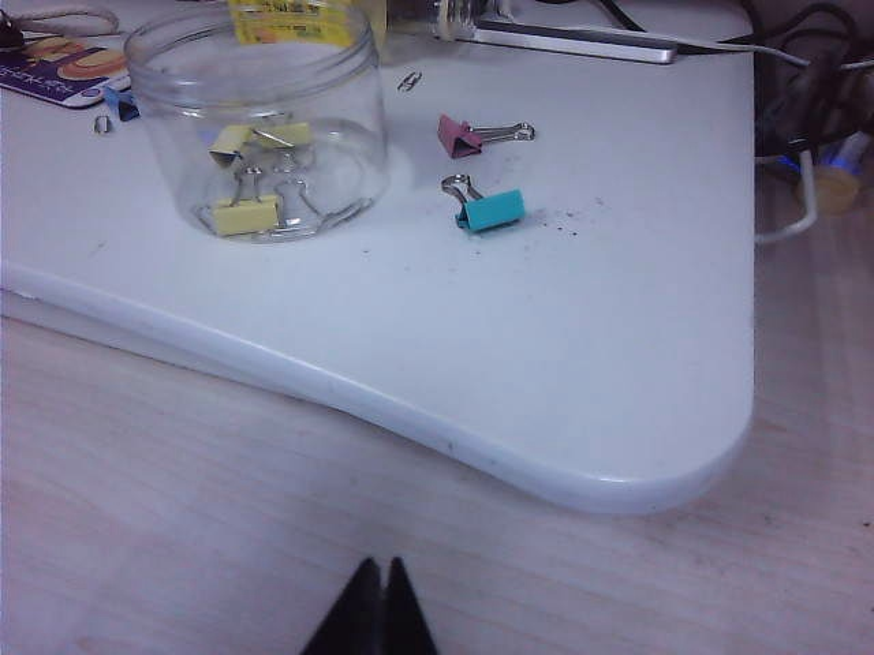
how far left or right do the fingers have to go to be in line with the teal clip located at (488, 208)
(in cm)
Roughly 2.3 cm right.
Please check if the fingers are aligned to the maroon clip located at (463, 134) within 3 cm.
yes
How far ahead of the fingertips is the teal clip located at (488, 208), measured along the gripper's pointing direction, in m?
0.182 m forward.
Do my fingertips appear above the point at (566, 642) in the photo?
Yes.
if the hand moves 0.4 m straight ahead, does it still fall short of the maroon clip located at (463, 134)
no
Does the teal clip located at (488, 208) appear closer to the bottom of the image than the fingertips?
No.
